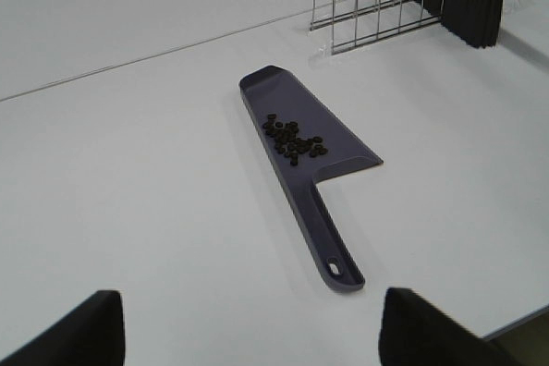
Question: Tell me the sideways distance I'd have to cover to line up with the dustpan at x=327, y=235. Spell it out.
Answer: Right eight centimetres.

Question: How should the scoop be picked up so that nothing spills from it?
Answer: By the handle, kept level

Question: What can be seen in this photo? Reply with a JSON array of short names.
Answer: ["dustpan", "small dark beans", "white table", "wire rack", "black gripper fingers"]

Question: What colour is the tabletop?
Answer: White

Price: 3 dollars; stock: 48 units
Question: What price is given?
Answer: The price given is 3 dollars.

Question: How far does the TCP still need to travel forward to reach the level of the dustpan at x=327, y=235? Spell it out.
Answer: Thirty-one centimetres.

